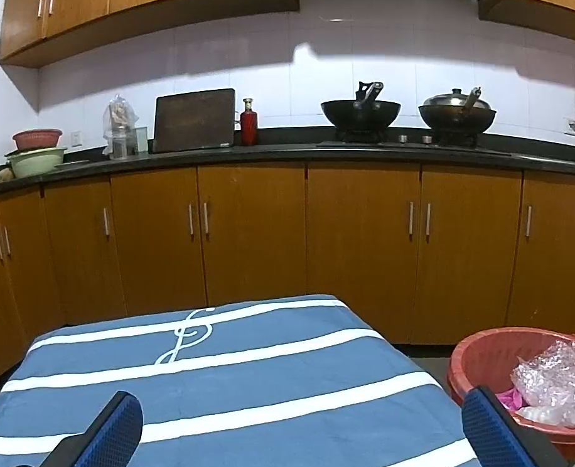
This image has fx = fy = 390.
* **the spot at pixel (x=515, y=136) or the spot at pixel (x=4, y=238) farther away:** spot at pixel (x=515, y=136)
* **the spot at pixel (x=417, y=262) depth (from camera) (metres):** 1.29
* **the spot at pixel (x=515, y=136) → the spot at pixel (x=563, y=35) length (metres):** 0.69
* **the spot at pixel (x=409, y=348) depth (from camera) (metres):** 1.41
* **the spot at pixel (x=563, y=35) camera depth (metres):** 1.45
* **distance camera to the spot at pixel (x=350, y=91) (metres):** 1.73
